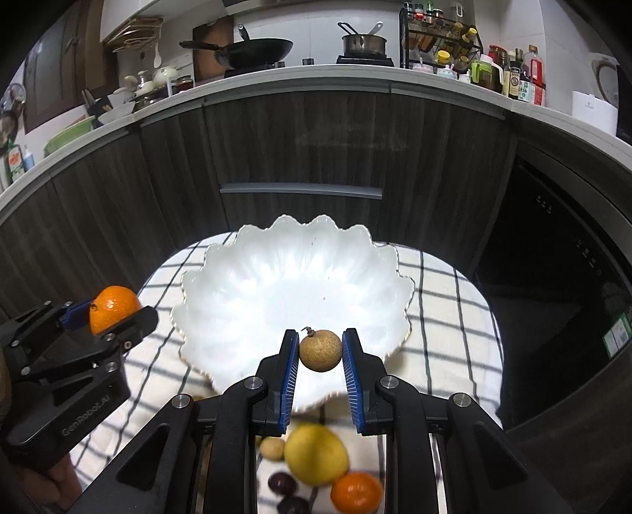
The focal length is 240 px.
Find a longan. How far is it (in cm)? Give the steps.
Position in the image: (319, 350)
Opposite edges: (316, 372), (324, 329)
Size in the image = sqrt((324 - 316)**2 + (372 - 329)**2) = 44 px
True size ~ 2.1 cm
Distance = focal length * true size / size in the image = 240 * 2.1 / 44 = 11.5 cm
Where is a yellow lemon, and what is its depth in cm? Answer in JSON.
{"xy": [316, 452], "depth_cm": 15.9}
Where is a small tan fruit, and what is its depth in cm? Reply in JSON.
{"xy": [273, 448], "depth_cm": 18.2}
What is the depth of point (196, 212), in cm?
93.0
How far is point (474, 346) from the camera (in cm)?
26.8
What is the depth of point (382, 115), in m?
0.567
